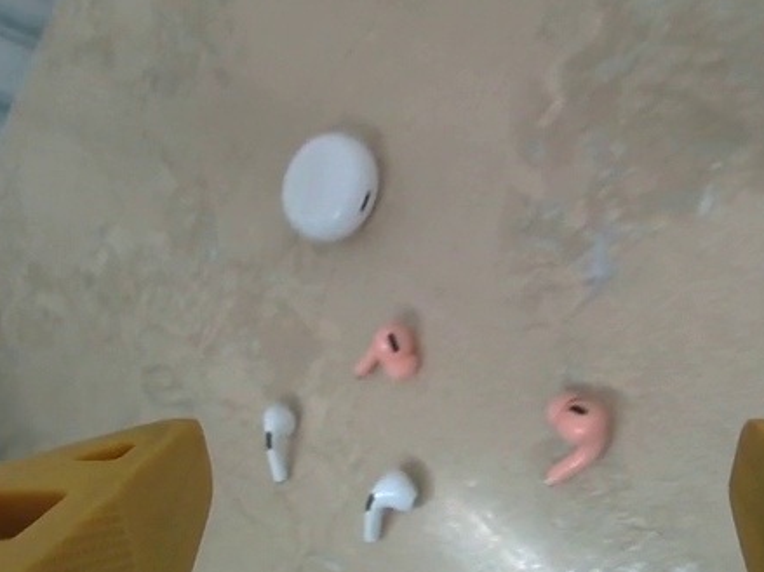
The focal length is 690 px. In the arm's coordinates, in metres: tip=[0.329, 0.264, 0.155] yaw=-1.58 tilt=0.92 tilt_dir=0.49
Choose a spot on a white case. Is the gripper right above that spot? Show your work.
White case: at (331, 186)
Where the gripper would land: (724, 435)
Error right in the picture ~ -0.150 m
Error up in the picture ~ 0.103 m
Picture right, in the arm's axes = (cos(yaw), sin(yaw)) = (cos(-1.58), sin(-1.58)) = (-0.009, -1.000)
Picture up, in the arm's axes = (-sin(yaw), cos(yaw)) = (1.000, -0.009)
Move = error right * picture right + error up * picture up = -0.150 * (-0.009, -1.000) + 0.103 * (1.000, -0.009) = (0.104, 0.149) m
Target = tip + move = (0.329, 0.264) + (0.104, 0.149) = (0.433, 0.413) m
Distance to move = sqrt(0.104**2 + 0.149**2) = 0.182 m
Lined up (within 0.02 m)? 0.182 >= 0.02, so no
